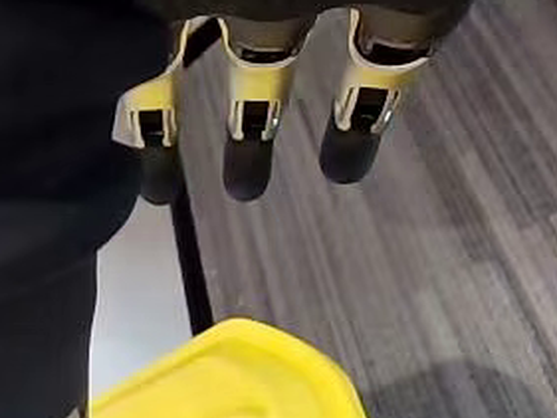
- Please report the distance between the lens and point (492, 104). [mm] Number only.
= 792
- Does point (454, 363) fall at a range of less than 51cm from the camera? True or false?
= false
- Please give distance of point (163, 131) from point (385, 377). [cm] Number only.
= 60.4
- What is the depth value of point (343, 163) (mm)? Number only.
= 198
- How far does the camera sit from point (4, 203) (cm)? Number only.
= 4.8
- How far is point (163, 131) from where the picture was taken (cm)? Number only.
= 16.7
